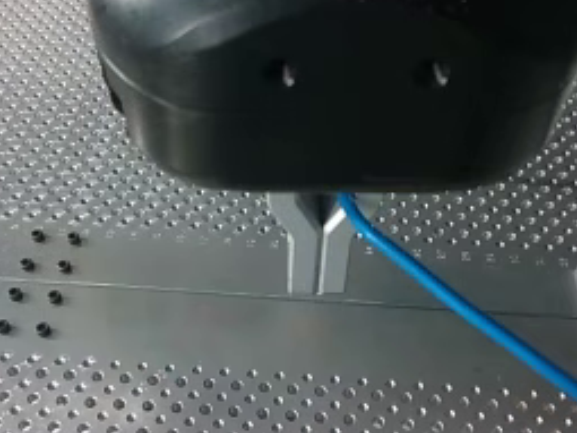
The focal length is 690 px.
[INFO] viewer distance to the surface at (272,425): 47 cm
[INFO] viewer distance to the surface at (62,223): 58 cm
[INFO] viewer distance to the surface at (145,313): 52 cm
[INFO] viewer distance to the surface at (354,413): 47 cm
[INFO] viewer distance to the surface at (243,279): 55 cm
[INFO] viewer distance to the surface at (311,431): 46 cm
